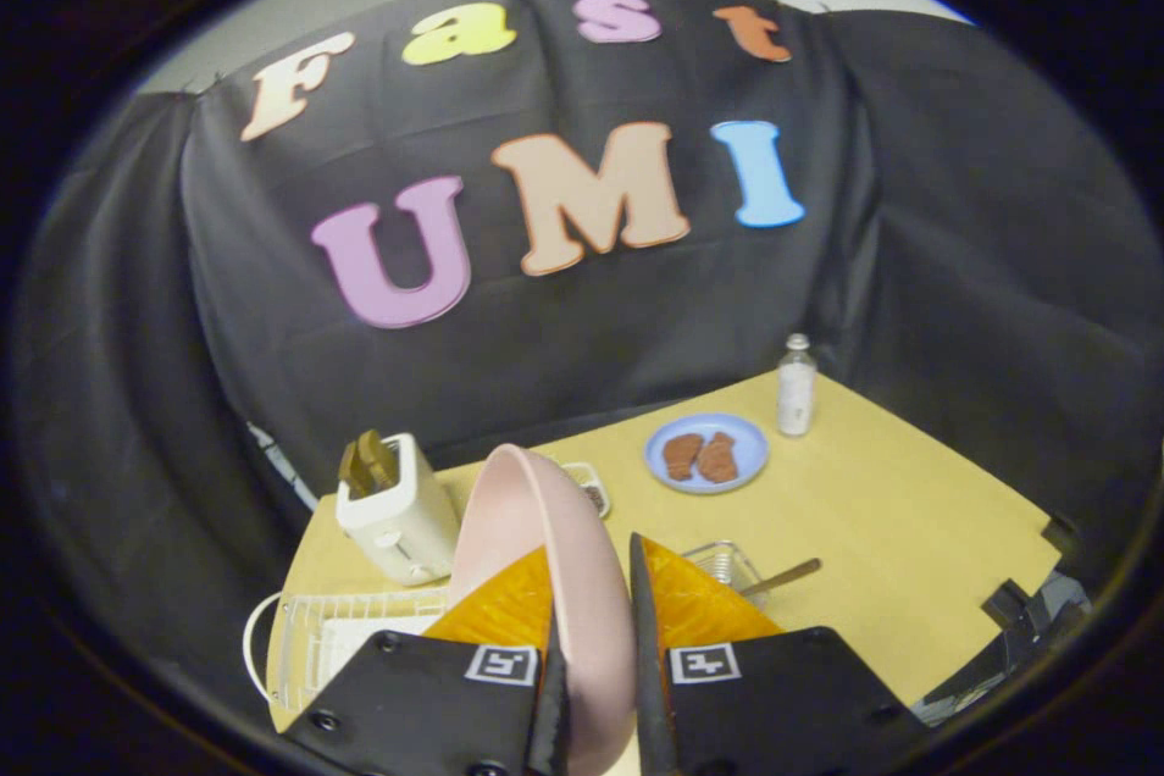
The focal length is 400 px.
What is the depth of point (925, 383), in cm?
91.8
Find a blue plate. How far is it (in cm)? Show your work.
Location: (709, 422)
Edges: (644, 453), (768, 453)
Span in the image = 768 - 644 = 124 px
Real span ≈ 21.1 cm
Distance from the camera = focal length * real span / span in the image = 400 * 21.1 / 124 = 68.1 cm
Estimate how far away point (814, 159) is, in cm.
73.6
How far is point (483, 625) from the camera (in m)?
0.080
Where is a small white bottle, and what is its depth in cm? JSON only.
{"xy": [796, 370], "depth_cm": 60.1}
